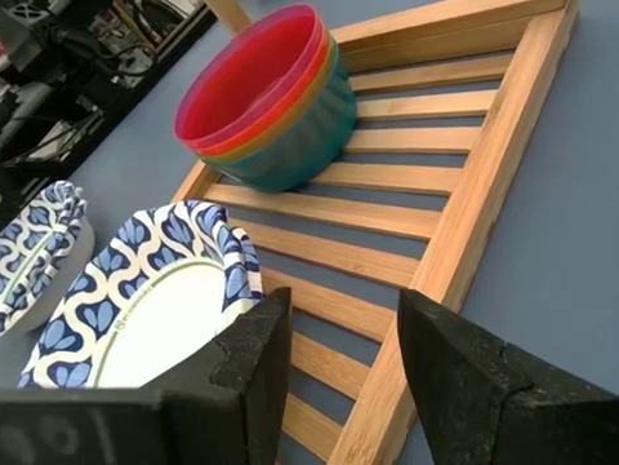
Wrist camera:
**How far into the scene is point [283, 25], counting from the camera? Answer in a sentence.**
From the viewpoint of this photo, point [283, 25] is 288mm away.

**Need depth of point [344, 408] from the camera. Answer in a sentence.**
From where the picture was taken, point [344, 408] is about 191mm away.

**Compute the depth of point [142, 309] in camera coordinates. Answer in a sentence.**
In camera coordinates, point [142, 309] has a depth of 279mm.

**400mm — is point [319, 392] closer than that to the camera? Return a boolean.**
True

**What's the camera depth reading for point [334, 246]? Answer in a sentence.**
The image puts point [334, 246] at a depth of 242mm.

